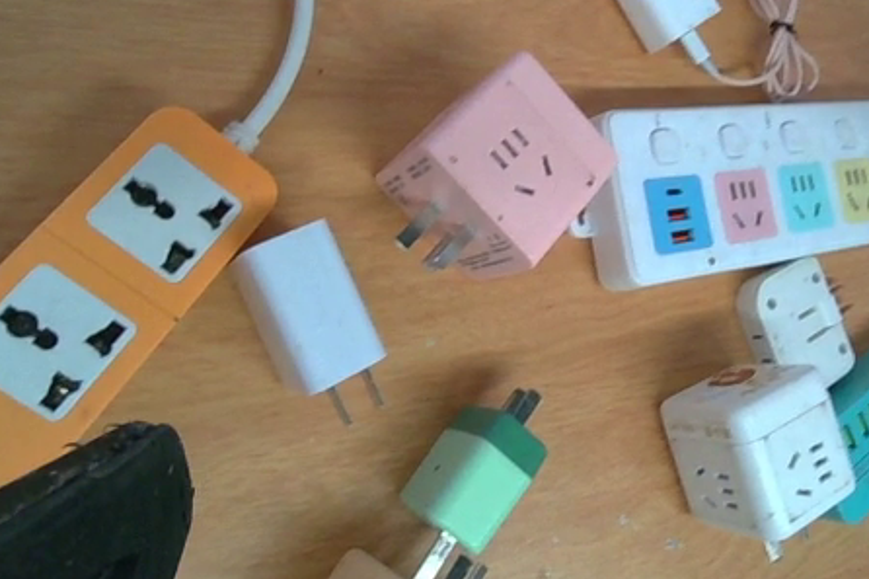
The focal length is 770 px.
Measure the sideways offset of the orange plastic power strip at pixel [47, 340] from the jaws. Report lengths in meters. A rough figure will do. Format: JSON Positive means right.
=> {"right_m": -0.14}
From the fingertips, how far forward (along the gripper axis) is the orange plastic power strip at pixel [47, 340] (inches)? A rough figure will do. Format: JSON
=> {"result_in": 4}
